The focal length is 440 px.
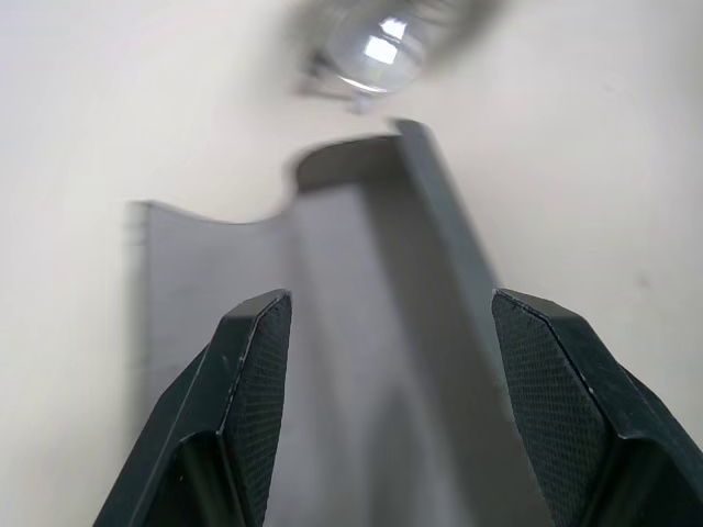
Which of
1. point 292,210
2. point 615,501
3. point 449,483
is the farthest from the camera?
point 292,210

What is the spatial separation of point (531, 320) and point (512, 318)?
0.01m

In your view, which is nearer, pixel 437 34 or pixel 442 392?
pixel 442 392

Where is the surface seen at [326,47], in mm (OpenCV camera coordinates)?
(-13, -115, 227)

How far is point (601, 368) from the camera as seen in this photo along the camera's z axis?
0.07 meters

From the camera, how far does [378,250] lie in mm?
162

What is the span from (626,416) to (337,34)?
22.8cm

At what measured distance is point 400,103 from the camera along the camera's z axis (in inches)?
7.83

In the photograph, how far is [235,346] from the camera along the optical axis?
7.1cm

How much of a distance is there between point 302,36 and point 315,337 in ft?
0.57

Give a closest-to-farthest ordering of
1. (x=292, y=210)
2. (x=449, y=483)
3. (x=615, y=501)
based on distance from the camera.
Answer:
(x=615, y=501), (x=449, y=483), (x=292, y=210)

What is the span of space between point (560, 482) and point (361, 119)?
16.8 cm

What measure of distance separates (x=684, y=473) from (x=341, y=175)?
142 millimetres

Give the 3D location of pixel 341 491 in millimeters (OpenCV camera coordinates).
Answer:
(-3, 67, 127)

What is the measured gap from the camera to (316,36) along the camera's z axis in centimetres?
23.2

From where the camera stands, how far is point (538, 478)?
79 mm

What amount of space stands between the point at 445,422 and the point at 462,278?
43 millimetres

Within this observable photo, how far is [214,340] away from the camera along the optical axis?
0.07 m

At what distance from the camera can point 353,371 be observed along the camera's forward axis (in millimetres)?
144

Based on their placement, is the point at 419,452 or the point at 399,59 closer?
the point at 419,452

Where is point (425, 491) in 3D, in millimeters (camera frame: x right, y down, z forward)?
(21, 64, 122)

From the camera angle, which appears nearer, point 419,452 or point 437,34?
point 419,452

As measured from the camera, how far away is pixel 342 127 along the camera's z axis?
7.86 inches
